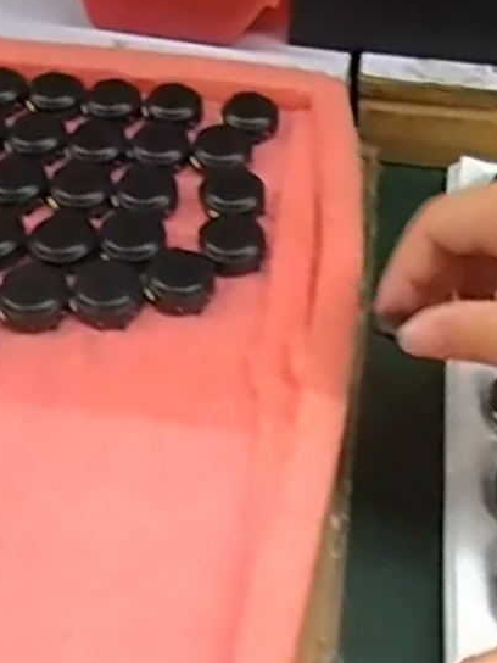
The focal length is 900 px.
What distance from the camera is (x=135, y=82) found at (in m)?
0.46

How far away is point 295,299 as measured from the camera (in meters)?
0.38

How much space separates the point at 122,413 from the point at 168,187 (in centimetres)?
12.1

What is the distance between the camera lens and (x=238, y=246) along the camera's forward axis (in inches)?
15.66

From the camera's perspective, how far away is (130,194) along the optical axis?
0.42 m

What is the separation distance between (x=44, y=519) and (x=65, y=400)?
0.05 m

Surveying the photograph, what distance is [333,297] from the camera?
37.8 cm

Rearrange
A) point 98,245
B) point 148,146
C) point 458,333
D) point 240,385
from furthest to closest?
1. point 148,146
2. point 98,245
3. point 240,385
4. point 458,333

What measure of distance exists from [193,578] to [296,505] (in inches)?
1.65

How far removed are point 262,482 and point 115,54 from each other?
0.26 m

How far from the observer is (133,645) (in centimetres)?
30.0

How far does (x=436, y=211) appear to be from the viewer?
0.30m

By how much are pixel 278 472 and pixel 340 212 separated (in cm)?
13.7

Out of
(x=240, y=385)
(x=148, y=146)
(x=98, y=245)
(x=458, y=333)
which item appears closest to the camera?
(x=458, y=333)

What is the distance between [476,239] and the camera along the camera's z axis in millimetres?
287

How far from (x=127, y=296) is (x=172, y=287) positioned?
19 mm

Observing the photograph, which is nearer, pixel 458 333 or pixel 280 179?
pixel 458 333

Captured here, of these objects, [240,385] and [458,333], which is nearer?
[458,333]

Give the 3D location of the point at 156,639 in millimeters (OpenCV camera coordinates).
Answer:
(-29, 97, 301)

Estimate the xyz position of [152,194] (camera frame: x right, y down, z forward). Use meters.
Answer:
(-0.045, -0.064, 0.419)

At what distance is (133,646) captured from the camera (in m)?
0.30

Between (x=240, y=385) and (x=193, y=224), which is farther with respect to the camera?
(x=193, y=224)

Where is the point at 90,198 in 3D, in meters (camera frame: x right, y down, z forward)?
(-0.073, -0.062, 0.415)
